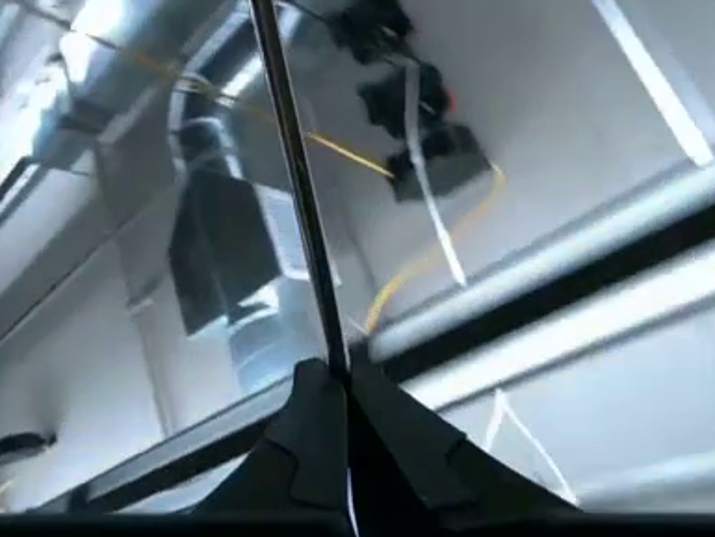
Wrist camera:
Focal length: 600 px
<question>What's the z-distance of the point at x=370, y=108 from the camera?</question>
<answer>Looks like 2.11 meters.</answer>
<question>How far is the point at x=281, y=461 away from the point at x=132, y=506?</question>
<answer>Somewhere around 1.92 meters.</answer>
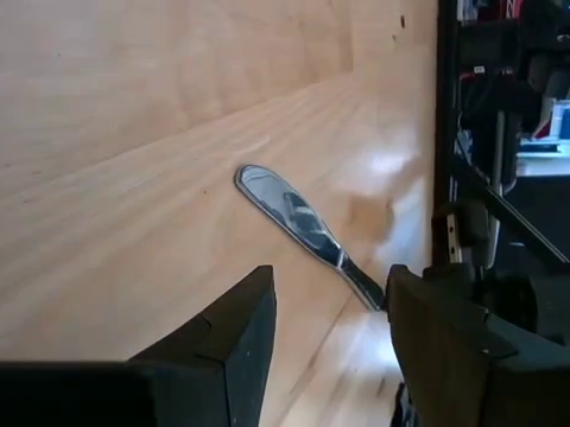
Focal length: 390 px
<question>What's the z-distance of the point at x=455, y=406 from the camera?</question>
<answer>Looks like 0.07 meters.</answer>
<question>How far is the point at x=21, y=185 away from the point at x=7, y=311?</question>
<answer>Somewhere around 0.02 meters.</answer>
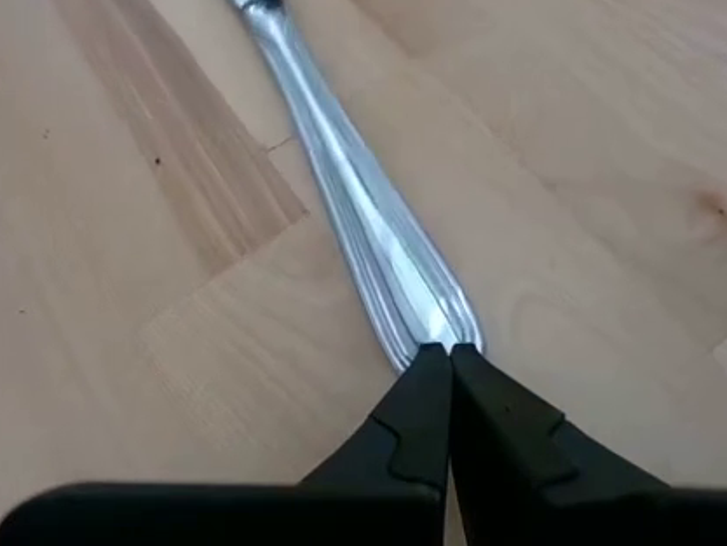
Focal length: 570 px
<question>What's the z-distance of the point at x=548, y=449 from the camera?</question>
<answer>Looks like 0.06 meters.</answer>
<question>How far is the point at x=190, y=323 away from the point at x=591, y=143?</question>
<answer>Somewhere around 0.10 meters.</answer>
